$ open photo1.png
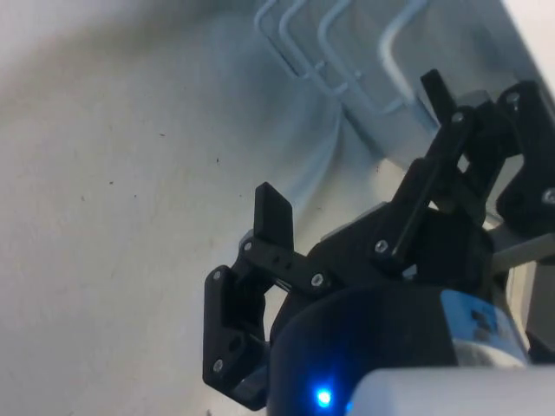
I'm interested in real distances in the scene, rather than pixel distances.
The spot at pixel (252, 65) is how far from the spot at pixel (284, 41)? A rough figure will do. Roughly 0.04 m.
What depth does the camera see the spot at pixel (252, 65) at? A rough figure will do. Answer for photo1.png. Roughly 0.49 m.
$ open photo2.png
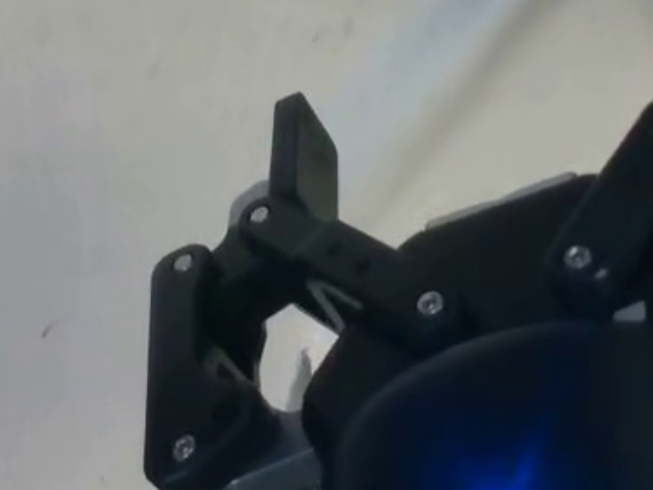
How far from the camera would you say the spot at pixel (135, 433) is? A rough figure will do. Roughly 0.68 m.
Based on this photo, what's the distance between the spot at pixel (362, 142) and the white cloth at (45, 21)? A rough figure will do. Roughly 0.18 m.
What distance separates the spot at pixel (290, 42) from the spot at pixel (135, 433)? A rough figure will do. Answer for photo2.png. Roughly 0.28 m.
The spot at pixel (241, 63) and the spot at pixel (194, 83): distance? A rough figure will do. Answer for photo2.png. Roughly 0.03 m.
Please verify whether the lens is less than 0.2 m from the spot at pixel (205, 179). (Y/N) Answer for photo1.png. N.
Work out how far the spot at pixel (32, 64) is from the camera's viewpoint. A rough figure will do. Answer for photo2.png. Roughly 0.53 m.
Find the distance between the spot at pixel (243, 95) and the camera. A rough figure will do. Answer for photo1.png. Roughly 0.49 m.
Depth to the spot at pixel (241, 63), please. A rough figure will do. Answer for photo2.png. Roughly 0.54 m.
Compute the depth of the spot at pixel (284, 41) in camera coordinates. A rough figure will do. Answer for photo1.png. Roughly 0.46 m.
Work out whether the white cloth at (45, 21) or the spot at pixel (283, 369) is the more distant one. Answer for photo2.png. The spot at pixel (283, 369).
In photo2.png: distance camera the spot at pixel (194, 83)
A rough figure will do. Roughly 0.55 m.
